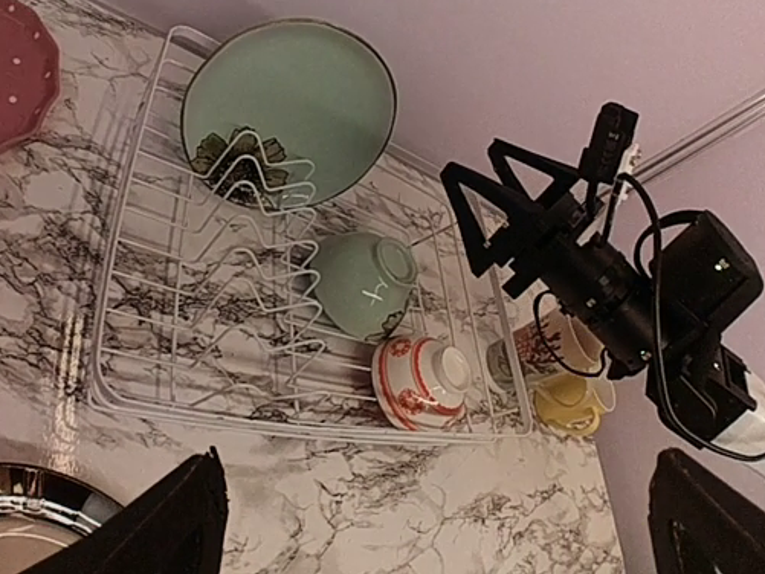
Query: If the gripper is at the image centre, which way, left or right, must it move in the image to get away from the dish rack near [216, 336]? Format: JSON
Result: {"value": "right"}
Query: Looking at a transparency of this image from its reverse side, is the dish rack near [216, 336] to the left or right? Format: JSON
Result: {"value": "right"}
